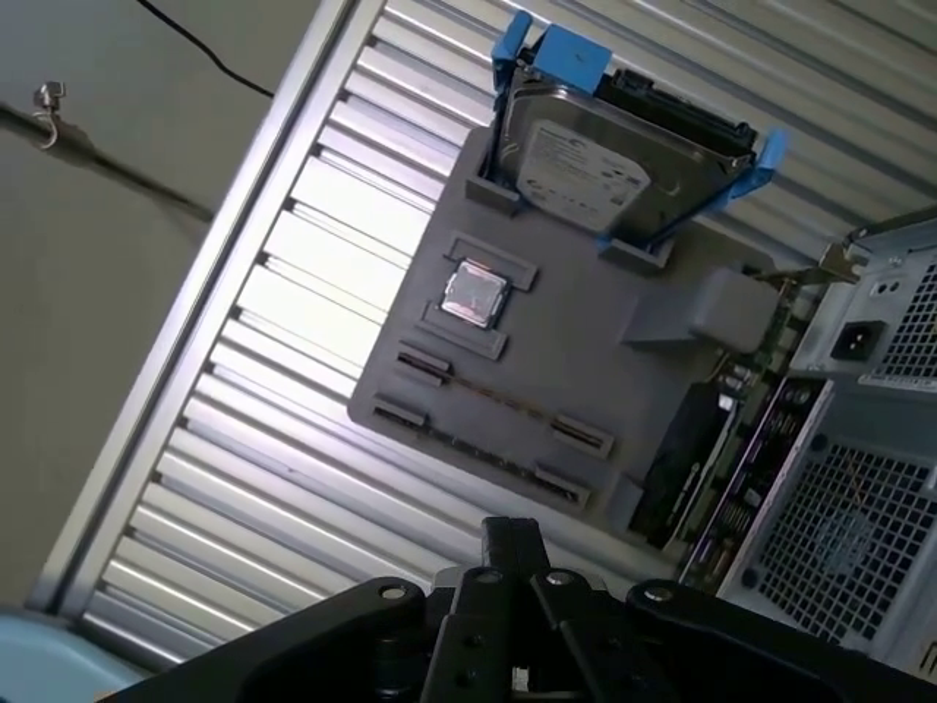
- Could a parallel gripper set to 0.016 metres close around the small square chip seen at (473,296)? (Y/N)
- N
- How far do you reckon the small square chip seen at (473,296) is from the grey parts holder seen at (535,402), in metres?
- 0.077 metres
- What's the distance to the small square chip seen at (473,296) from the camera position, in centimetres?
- 35.6 centimetres
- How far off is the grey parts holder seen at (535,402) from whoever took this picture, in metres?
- 0.367 metres
